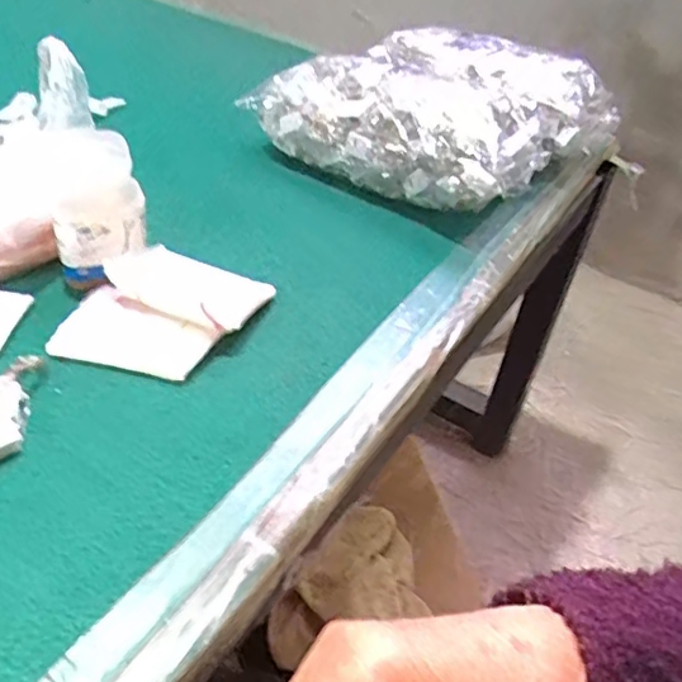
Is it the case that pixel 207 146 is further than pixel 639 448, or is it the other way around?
pixel 639 448

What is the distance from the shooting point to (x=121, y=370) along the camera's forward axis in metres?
0.47

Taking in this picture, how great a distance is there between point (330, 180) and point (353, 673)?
1.835ft

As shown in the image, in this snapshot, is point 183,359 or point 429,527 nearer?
point 183,359

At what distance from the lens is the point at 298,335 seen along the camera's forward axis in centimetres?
52.5

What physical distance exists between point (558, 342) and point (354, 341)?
1118mm

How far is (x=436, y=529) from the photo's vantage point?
908 millimetres

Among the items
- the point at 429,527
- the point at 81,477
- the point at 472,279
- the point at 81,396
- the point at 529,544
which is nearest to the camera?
the point at 81,477

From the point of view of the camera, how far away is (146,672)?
0.33 meters

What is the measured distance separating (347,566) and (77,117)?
1.571 feet

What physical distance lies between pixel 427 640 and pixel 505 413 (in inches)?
41.93

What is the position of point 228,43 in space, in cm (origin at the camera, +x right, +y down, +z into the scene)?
(-16.6, -43.9, 104.3)

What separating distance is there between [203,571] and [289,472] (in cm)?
8.1

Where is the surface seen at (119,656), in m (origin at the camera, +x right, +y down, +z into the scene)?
(-0.105, 0.149, 0.334)

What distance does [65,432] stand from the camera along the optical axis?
16.80 inches

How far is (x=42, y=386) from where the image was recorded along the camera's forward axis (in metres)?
0.45

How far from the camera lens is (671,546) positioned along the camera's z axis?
115.6 centimetres

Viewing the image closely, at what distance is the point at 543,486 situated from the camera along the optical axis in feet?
3.99

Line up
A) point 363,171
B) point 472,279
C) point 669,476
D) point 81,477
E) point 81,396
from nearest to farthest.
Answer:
point 81,477 → point 81,396 → point 472,279 → point 363,171 → point 669,476

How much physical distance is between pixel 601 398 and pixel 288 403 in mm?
1117

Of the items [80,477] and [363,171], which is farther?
[363,171]

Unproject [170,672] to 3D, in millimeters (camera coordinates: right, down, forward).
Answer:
(-80, 156, 333)

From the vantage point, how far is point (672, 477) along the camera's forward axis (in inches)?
50.20
